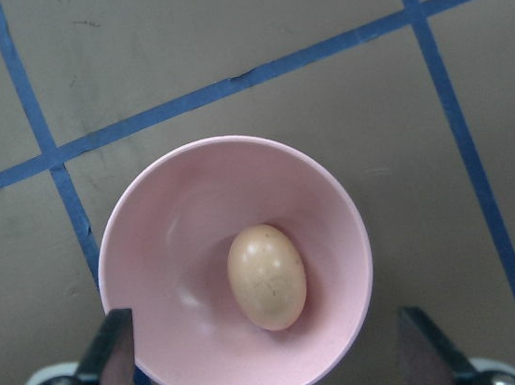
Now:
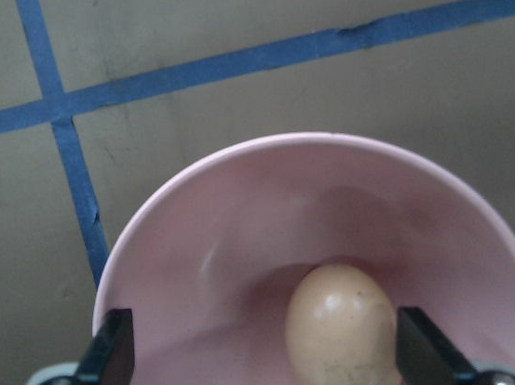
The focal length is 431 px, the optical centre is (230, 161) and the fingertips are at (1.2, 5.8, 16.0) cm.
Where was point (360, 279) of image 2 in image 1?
[268, 228]
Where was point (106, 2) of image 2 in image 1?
[78, 83]
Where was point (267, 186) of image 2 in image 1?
[199, 182]
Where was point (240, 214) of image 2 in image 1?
[187, 206]
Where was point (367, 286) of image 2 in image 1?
[272, 231]
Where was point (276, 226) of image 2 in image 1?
[211, 210]
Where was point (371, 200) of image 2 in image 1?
[267, 180]
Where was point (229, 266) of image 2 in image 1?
[187, 245]
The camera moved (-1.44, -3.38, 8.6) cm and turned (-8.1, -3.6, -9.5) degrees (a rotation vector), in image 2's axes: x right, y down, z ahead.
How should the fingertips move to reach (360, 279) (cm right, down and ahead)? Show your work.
Same point in image 1: (268, 228)
Lens distortion: small
With the camera's turn undone = (268, 228) rotated by (8.1, 3.6, 9.5) degrees = (288, 175)
Shift in y = 175 - 279 = -104 px
Pixels from centre = 175 - 161 = 14 px
Depth = (focal length × move down - pixels from centre × move ahead) / shift = (431 × (-3.38) - 14 × 8.6) / (-104) = (-1456.78 - 120.4) / (-104) = -1577.18 / (-104) = 15.2 cm
Right of the camera = (x - centre x) × depth / focal length = (360 - 230) × 15.2 / 431 = 4.6 cm
Down from the camera = (y - centre y) × depth / focal length = (279 - 161) × 15.2 / 431 = 4.2 cm
From the fingertips = (right, down, depth) - fingertips = (4.6, 4.2, 15.2) - (1.2, 5.8, 16.0) = (3.4, -1.6, -0.8) cm
Between the fingers? maybe
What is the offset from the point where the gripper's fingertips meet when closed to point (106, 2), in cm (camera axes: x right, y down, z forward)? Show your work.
Same point in image 1: (78, 83)
Lens distortion: small
With the camera's turn undone = (78, 83) rotated by (8.1, 3.6, 9.5) degrees = (123, -2)
Shift in x = 123 - 106 = 17 px
Pixels from centre = 123 - 230 = -107 px
Depth = (focal length × move right - pixels from centre × move ahead) / shift = (431 × (-1.44) - (-107) × 8.6) / 17 = (-620.64 - (-920.2)) / 17 = 299.56 / 17 = 17.6 cm
Right of the camera = (x - centre x) × depth / focal length = (106 - 230) × 17.6 / 431 = -5.1 cm
Down from the camera = (y - centre y) × depth / focal length = (2 - 161) × 17.6 / 431 = -6.5 cm
From the fingertips = (right, down, depth) - fingertips = (-5.1, -6.5, 17.6) - (1.2, 5.8, 16.0) = (-6.3, -12.3, 1.6) cm
Between the fingers? no
